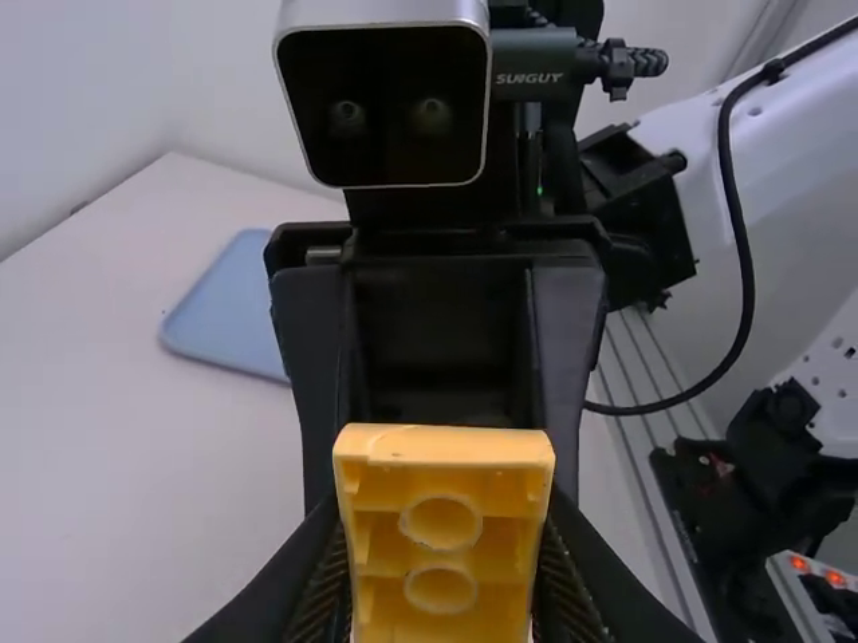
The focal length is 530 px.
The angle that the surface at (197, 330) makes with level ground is 2°.
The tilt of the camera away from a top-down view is 57°.
